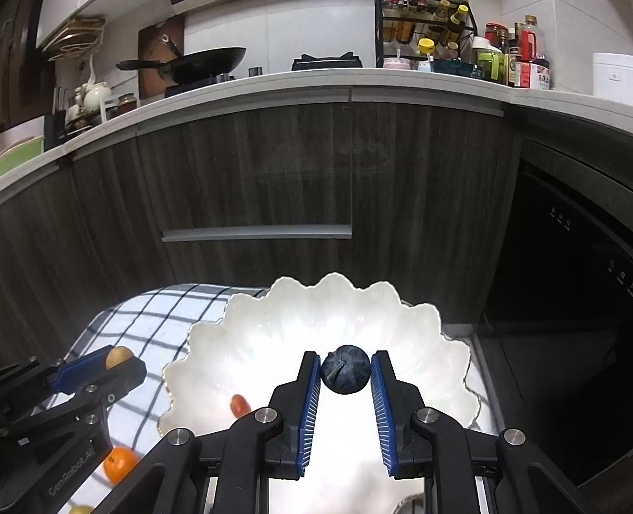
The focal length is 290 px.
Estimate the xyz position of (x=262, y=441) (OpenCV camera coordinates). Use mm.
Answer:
(-16, 49, 67)

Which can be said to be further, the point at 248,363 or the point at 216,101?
the point at 216,101

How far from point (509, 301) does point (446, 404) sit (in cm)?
55.1

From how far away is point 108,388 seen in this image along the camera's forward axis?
0.389 ft

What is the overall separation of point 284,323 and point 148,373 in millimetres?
198

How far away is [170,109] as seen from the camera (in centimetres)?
60.5

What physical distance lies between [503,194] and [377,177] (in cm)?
32.3

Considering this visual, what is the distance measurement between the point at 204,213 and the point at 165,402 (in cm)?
59.2

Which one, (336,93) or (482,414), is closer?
(482,414)

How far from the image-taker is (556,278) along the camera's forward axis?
0.41 meters

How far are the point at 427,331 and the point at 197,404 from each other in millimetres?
244

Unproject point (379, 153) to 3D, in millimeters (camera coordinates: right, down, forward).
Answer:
(141, -241, 635)

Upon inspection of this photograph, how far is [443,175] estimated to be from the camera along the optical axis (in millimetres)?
635

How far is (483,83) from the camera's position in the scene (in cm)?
48.0

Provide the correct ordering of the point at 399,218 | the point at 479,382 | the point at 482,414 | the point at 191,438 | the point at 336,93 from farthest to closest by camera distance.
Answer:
the point at 399,218 > the point at 336,93 > the point at 479,382 > the point at 482,414 > the point at 191,438

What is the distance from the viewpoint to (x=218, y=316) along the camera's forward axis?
404mm

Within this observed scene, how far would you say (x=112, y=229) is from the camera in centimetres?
85.1

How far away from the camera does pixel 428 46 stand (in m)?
0.70

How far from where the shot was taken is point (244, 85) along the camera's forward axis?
564 millimetres

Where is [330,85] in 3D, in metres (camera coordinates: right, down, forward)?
(0.022, -0.370, 0.553)

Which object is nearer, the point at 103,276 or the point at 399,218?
the point at 399,218

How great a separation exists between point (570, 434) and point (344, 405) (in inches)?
17.03

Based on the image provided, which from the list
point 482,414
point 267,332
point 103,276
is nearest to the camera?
point 482,414
